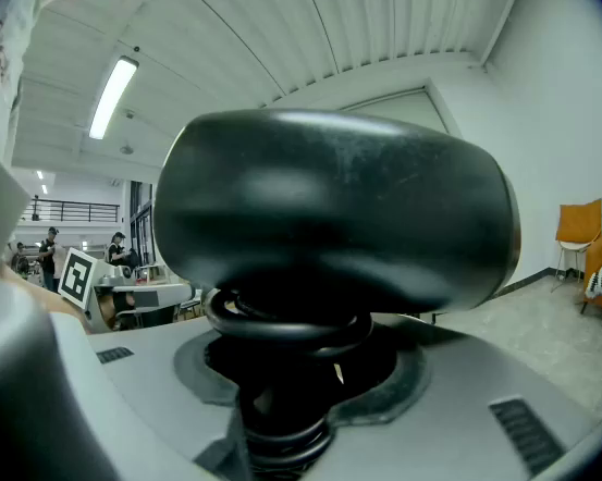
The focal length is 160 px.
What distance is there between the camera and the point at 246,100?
5.466 ft

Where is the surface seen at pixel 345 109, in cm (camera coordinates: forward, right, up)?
(173.0, 59.3, 170.6)

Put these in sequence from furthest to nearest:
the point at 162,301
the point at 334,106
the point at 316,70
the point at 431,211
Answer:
1. the point at 334,106
2. the point at 316,70
3. the point at 162,301
4. the point at 431,211

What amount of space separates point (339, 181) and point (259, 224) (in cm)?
3.0

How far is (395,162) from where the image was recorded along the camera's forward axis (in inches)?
1.82

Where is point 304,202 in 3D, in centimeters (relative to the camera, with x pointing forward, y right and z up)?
(5.2, 0.1, 1.2)

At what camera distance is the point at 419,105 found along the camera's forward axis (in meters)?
1.381

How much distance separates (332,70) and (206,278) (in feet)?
8.183

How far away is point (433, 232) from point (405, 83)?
8.499 feet

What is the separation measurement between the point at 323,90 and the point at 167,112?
2065 mm

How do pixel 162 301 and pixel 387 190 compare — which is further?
pixel 162 301

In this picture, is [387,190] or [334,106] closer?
[387,190]

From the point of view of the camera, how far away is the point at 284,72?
4.397ft

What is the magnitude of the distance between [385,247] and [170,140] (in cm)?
312.3

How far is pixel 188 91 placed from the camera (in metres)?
1.257

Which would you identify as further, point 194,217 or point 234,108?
point 234,108

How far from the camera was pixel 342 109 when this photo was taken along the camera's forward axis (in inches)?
68.93

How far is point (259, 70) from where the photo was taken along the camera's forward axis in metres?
1.262

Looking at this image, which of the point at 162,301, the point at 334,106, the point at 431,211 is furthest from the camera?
the point at 334,106

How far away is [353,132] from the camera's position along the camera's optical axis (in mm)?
47

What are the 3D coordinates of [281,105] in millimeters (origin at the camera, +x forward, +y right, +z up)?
(1764, -266, 1793)

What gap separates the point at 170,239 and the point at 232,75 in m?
2.305

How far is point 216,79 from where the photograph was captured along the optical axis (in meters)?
1.237
